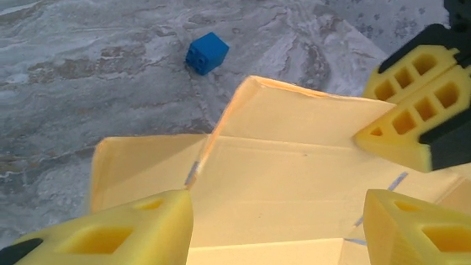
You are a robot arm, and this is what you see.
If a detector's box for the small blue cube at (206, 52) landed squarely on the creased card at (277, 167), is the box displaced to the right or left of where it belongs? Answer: Right
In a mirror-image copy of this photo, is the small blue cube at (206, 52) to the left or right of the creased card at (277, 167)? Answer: Right
